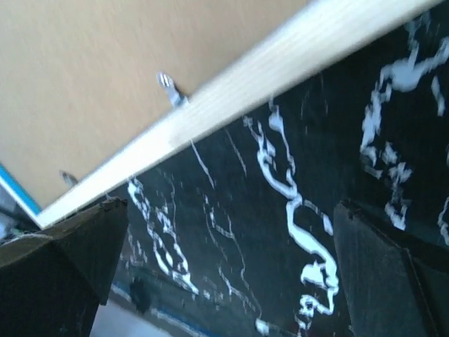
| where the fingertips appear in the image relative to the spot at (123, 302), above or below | Above. |
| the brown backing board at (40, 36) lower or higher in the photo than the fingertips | Higher. |
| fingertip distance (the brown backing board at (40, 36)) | 0.142 meters. |
